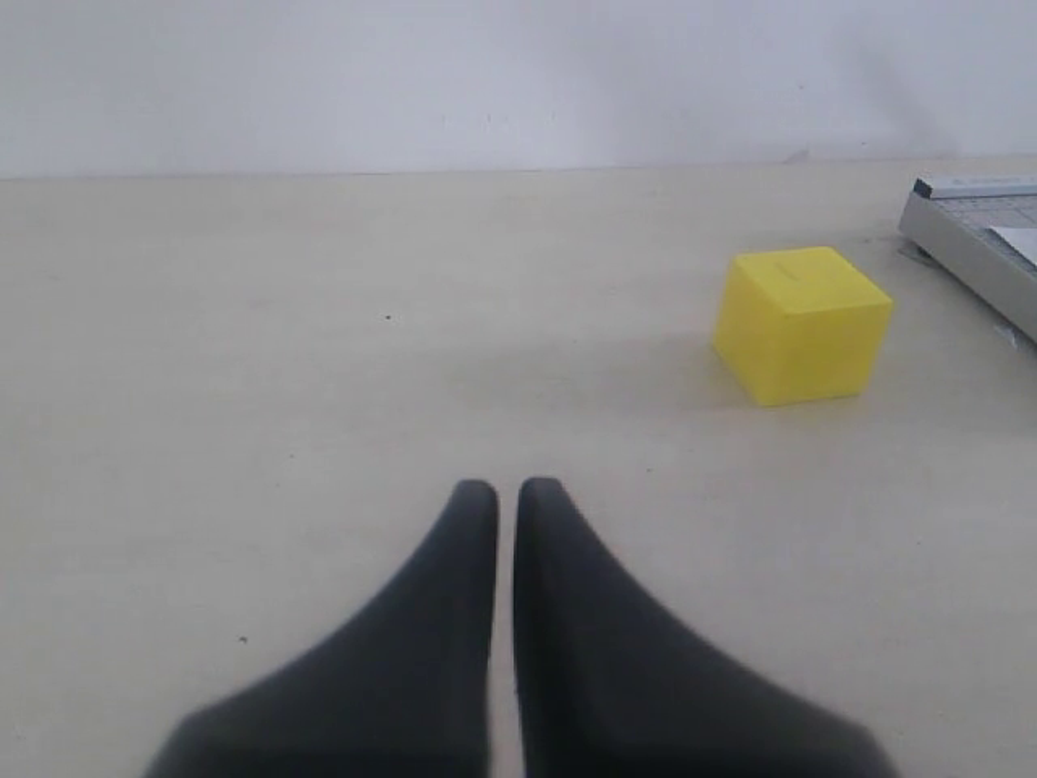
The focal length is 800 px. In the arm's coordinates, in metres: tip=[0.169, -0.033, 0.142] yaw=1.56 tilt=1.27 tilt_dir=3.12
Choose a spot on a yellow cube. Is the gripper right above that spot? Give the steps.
Yellow cube: at (802, 324)
Where the gripper would land: below the picture
Gap right in the picture ≈ 0.143 m
Gap up in the picture ≈ 0.247 m
Picture right, in the arm's axes = (cos(yaw), sin(yaw)) = (cos(1.56), sin(1.56)) = (0.011, 1.000)
Picture up, in the arm's axes = (-sin(yaw), cos(yaw)) = (-1.000, 0.011)
Move = gap right × picture right + gap up × picture up = 0.143 × (0.011, 1.000) + 0.247 × (-1.000, 0.011) = (-0.245, 0.146) m
New position = tip + move = (0.169, -0.033) + (-0.245, 0.146) = (-0.076, 0.113) m
Distance to move = √((-0.245)² + 0.146²) = 0.285 m
Lined up (within 0.02 m)? 0.285 ≥ 0.02, so no
